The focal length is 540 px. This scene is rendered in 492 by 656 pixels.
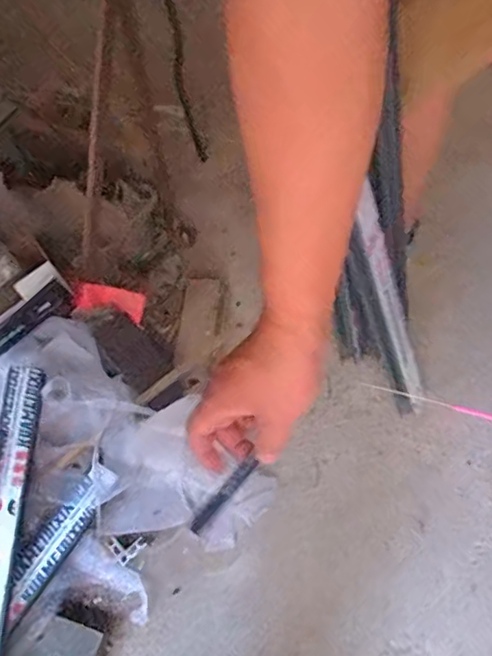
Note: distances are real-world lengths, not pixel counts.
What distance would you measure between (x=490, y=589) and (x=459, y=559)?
56 millimetres

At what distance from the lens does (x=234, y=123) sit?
4.097 feet

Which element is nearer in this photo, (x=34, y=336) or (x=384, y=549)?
(x=384, y=549)

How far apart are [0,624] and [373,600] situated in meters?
0.514

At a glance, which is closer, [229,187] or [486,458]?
[486,458]

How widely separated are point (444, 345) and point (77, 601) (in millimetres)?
751

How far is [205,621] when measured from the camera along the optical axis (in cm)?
79.0

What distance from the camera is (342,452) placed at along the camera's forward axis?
885mm

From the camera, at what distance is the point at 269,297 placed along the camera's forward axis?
413mm

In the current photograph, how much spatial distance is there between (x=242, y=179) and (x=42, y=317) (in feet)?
1.886

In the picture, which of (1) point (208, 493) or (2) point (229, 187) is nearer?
(1) point (208, 493)

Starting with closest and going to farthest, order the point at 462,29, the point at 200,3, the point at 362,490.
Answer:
1. the point at 462,29
2. the point at 362,490
3. the point at 200,3

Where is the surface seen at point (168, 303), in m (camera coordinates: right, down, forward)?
(-0.157, -0.050, 1.122)

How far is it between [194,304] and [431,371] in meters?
0.475

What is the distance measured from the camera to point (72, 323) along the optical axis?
92.8cm

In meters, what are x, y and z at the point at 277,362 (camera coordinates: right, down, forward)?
(0.026, 0.028, 0.427)

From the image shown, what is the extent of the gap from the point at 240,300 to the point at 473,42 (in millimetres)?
631

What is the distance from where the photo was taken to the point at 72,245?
1119 millimetres

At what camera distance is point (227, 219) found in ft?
4.064

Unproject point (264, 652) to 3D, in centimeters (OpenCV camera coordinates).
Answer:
(2.8, 46.2, 76.4)

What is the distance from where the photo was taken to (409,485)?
2.779ft

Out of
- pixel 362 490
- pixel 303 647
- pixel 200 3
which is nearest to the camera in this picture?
pixel 303 647

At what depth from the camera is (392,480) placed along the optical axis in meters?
0.853
